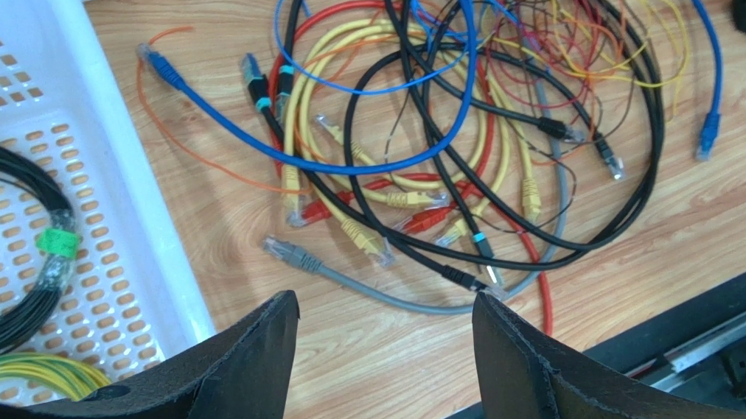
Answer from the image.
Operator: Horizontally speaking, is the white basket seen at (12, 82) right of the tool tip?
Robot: no
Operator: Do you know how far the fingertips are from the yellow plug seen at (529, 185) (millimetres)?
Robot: That's about 271 millimetres.
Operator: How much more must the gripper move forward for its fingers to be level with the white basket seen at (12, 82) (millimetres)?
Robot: That'd be 180 millimetres.
